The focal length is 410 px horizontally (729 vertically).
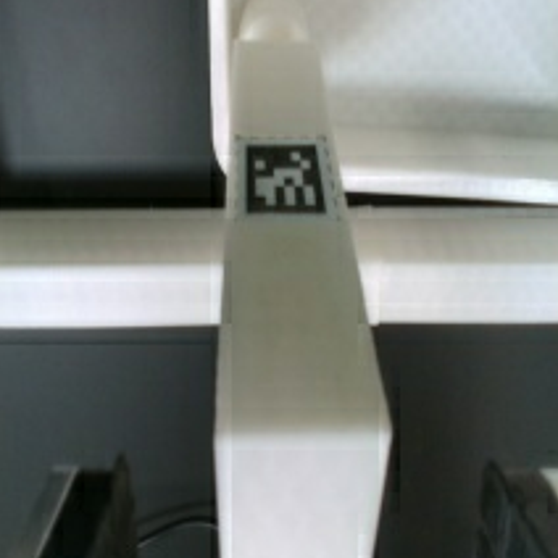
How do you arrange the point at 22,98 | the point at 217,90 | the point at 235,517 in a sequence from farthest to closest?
the point at 22,98
the point at 217,90
the point at 235,517

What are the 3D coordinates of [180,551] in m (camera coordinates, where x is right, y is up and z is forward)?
(-0.073, -0.113, 0.308)

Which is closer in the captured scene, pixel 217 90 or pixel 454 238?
pixel 217 90

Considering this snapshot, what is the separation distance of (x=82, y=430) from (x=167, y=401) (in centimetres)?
5.7

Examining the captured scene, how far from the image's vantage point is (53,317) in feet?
0.659

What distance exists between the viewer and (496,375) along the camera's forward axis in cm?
26.1

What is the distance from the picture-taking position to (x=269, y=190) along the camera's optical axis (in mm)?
108

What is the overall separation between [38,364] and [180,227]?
11.3 centimetres

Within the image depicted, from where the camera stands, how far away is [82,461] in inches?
10.91

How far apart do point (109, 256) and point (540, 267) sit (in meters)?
0.207

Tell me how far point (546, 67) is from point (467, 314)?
0.242 ft

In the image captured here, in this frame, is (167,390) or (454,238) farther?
(167,390)

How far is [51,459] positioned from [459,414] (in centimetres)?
26.8

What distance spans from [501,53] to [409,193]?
0.055m

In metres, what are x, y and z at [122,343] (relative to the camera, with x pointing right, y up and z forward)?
(-0.093, -0.022, 0.247)

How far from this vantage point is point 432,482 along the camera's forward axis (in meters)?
0.291

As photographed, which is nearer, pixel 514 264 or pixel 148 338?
pixel 514 264

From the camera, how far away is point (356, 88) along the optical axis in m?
0.197

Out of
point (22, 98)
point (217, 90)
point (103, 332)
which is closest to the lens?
point (217, 90)

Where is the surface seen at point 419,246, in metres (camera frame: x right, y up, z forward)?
(0.069, 0.009, 0.204)

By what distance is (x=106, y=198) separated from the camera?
0.216 m

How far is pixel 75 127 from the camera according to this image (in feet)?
0.669

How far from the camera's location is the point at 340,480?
0.255 feet
